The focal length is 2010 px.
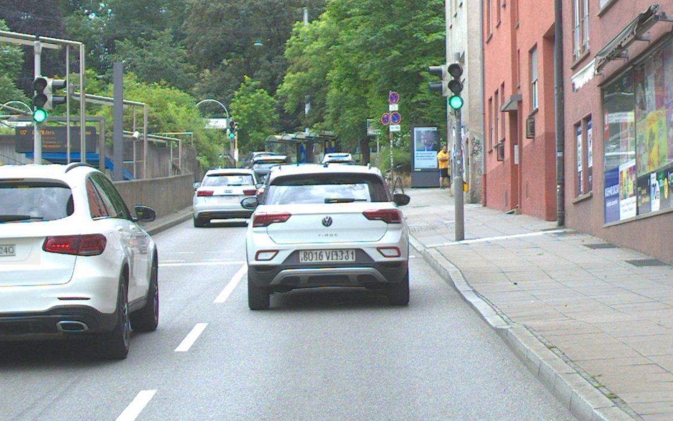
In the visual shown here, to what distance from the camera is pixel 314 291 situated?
828 inches

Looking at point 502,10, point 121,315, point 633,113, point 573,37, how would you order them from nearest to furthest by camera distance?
point 121,315, point 633,113, point 573,37, point 502,10

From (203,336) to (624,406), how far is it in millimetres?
7769

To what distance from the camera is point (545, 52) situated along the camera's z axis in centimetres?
4307

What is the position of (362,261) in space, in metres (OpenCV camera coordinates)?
(0.27, 0.52, 20.82)

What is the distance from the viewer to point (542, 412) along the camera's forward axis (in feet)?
42.5

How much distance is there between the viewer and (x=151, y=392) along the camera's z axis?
14.5m

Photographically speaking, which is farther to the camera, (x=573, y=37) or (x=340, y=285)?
(x=573, y=37)

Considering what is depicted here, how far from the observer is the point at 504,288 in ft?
77.3

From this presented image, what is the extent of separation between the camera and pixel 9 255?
1538 cm

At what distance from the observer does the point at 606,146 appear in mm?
33890

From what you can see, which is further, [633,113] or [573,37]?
[573,37]

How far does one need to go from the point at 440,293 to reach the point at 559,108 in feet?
53.6

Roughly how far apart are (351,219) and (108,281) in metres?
5.71

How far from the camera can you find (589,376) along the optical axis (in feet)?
44.5

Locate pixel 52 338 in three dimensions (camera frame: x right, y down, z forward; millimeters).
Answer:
(-2160, 964, 15404)

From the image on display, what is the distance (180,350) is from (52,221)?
241cm

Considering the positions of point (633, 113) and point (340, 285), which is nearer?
point (340, 285)

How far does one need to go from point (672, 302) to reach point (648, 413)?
28.9 ft

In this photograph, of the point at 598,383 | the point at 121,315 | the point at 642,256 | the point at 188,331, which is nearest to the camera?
the point at 598,383

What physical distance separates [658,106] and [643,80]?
3.94 feet

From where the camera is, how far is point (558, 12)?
40511mm

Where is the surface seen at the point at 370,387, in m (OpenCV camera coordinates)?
(0.24, 1.27, 14.62)
